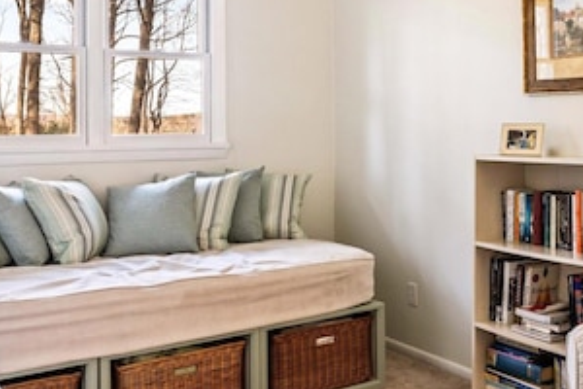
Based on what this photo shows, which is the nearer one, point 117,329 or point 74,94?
point 117,329

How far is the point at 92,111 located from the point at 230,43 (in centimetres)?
83

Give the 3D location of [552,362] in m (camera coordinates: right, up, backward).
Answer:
(1.03, -0.66, -2.78)

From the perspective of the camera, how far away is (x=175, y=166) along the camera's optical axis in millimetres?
3914

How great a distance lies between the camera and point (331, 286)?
3.25 meters

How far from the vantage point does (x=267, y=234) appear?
3817 mm

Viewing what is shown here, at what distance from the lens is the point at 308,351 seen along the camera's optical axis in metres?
3.22

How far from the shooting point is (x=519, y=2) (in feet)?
9.86

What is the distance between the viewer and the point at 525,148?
2.89 metres

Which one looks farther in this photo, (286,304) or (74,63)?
(74,63)

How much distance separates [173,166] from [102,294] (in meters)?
1.23

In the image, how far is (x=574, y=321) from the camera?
2.66m

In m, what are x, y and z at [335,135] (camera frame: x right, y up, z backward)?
(0.27, 0.36, -4.33)

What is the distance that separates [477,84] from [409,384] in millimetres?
1458

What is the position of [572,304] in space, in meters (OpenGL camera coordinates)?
(1.07, -0.42, -2.66)

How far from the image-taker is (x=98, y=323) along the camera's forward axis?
2.79 meters

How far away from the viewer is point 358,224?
13.7 ft

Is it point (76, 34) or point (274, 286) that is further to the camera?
point (76, 34)

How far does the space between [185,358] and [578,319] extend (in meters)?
1.52

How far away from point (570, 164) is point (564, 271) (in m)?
0.49

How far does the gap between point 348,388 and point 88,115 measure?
1837mm
